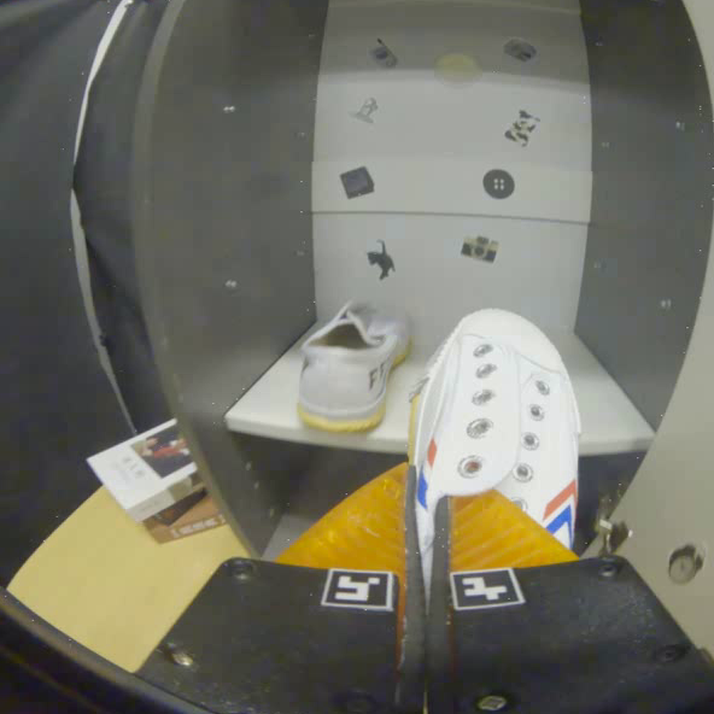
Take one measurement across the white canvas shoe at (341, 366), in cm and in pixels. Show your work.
True size: about 6.7 cm
Edge pixels: (302, 352), (386, 382)
Size in the image = sqrt((386 - 302)^2 + (382 - 352)^2) = 89 px
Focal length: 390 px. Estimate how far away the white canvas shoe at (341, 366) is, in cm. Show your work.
Distance from the camera = focal length * true size / size in the image = 390 * 6.7 / 89 = 29.4 cm
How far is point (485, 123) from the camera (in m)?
0.422
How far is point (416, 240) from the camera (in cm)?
47.1
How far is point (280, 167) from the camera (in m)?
0.363
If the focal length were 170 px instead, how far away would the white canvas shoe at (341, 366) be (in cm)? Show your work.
Distance from the camera = focal length * true size / size in the image = 170 * 6.7 / 89 = 12.8 cm
